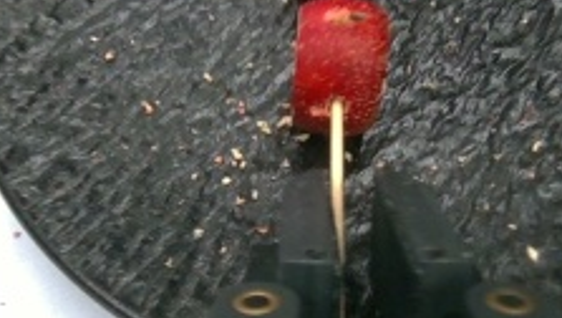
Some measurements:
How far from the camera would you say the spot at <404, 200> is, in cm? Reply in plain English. The camera sees the spot at <404, 200> at a depth of 9 cm.
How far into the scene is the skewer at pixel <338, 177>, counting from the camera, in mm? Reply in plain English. In this image, the depth of the skewer at pixel <338, 177> is roughly 102 mm.
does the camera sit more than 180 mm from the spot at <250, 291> No
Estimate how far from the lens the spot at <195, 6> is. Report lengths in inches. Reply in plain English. The spot at <195, 6> sits 6 in from the camera.
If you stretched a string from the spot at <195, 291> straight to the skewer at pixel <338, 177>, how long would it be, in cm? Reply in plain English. The spot at <195, 291> and the skewer at pixel <338, 177> sit about 4 cm from each other.
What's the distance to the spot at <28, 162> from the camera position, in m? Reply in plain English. Relative to the camera, the spot at <28, 162> sits at a depth of 0.12 m.
